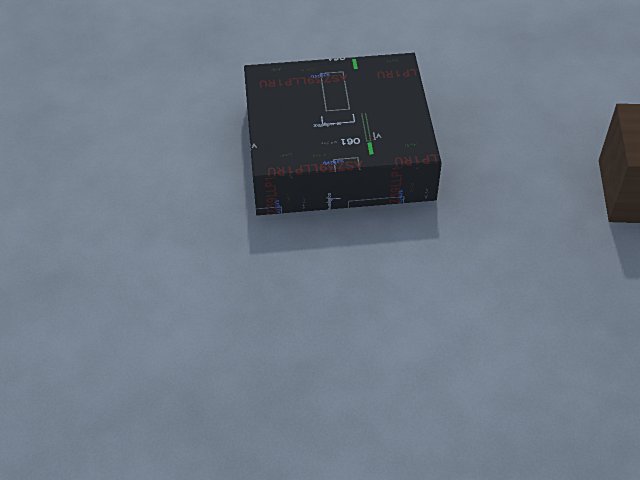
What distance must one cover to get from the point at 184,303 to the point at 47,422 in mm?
76

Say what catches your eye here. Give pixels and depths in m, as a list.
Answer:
- box [340,134]: 0.451 m

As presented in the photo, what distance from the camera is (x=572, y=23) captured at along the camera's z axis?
0.541 meters

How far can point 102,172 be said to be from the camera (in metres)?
0.475

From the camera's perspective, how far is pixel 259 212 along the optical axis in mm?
455

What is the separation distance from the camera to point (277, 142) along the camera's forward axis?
44.9cm

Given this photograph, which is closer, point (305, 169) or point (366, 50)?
point (305, 169)

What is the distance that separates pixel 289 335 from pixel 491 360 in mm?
85

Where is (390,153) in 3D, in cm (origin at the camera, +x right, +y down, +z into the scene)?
(3.2, -3.9, 44.4)

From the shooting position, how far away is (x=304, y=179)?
44.0cm

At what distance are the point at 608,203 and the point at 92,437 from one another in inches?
9.94

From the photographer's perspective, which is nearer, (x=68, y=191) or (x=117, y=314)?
(x=117, y=314)

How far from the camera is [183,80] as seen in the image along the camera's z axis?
515 millimetres

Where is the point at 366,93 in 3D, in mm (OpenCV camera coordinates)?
(22, -70, 468)

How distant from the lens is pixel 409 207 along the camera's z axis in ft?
1.509

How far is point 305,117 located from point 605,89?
0.164m

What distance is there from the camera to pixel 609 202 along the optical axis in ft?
1.487

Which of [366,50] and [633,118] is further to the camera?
[366,50]
